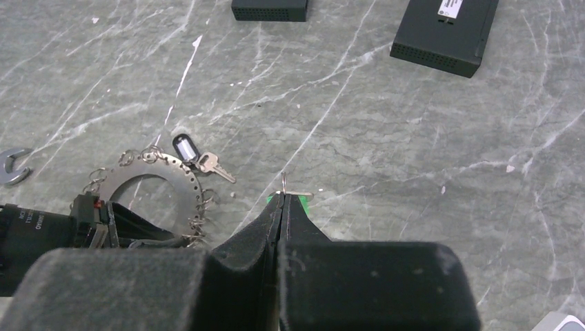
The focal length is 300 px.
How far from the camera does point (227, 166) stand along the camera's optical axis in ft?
1.145

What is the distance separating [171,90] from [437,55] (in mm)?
332

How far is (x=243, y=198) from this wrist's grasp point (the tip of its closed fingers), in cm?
19.4

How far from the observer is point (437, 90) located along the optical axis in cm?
35.2

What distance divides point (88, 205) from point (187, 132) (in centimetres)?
16.1

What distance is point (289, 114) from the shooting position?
1.189 feet

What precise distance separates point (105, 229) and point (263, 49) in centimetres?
29.3

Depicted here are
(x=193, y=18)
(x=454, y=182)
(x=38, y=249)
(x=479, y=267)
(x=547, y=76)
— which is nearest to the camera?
(x=38, y=249)

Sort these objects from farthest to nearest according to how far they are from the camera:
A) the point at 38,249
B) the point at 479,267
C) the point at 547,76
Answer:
the point at 547,76 → the point at 479,267 → the point at 38,249

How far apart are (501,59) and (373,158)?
0.202m

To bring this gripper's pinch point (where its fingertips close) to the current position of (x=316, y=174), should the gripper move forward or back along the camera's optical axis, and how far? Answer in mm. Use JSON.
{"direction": "forward", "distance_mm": 185}

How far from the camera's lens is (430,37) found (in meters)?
0.349

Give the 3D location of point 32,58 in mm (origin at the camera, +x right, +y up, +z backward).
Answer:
(-392, 156, -437)

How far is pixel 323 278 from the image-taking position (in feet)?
0.103

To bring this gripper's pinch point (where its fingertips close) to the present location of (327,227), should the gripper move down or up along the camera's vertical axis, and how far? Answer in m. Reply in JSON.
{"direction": "down", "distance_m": 0.048}

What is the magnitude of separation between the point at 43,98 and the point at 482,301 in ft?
1.928

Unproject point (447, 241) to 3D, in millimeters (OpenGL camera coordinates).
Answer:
(150, -77, -298)

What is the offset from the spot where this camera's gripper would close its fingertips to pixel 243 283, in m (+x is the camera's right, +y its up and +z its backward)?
(-0.003, 0.000, 0.103)

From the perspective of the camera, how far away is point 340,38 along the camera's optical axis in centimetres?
39.1

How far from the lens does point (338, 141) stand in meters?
0.345

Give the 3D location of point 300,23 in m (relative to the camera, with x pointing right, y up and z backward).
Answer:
(0.003, 0.192, -0.406)

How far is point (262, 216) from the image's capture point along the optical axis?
0.111 m

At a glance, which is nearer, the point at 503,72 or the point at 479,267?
the point at 479,267

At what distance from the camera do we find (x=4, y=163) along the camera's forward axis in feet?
1.226

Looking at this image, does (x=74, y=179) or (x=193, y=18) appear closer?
(x=74, y=179)

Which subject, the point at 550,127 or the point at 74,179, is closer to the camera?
the point at 550,127

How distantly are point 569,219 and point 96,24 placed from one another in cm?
64.8
